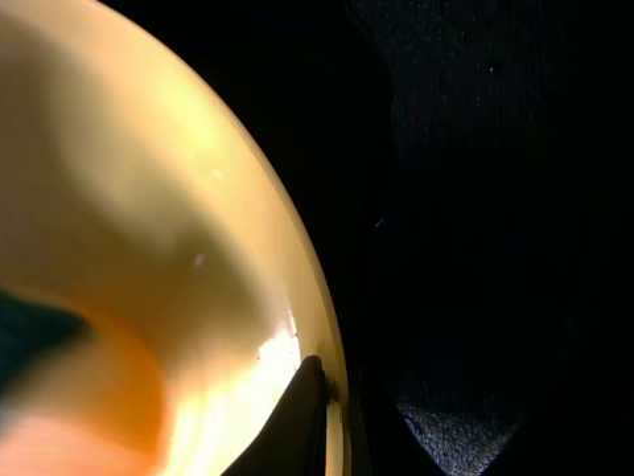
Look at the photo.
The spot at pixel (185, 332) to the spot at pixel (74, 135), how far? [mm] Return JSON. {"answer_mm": 57}
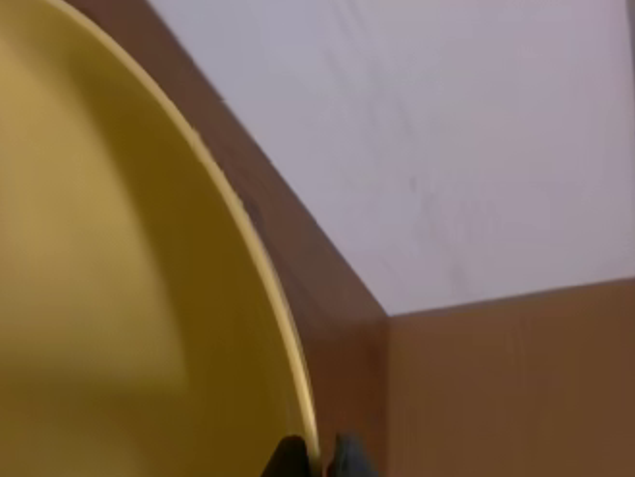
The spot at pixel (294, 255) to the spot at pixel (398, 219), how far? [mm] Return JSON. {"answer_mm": 156}
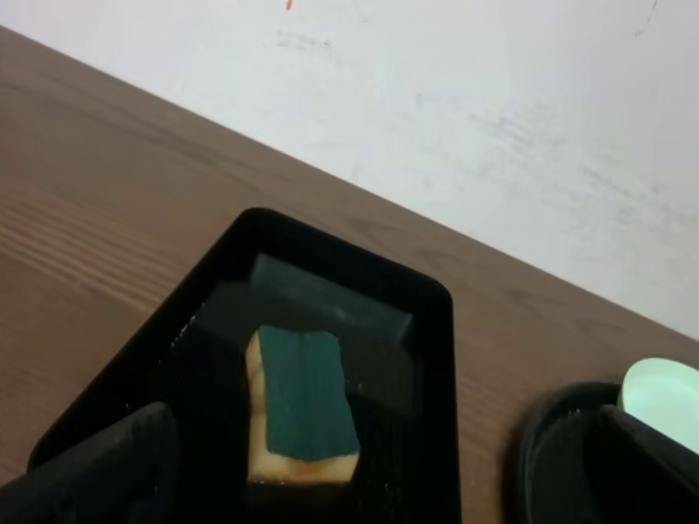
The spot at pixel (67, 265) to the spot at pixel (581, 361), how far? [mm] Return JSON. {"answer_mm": 458}
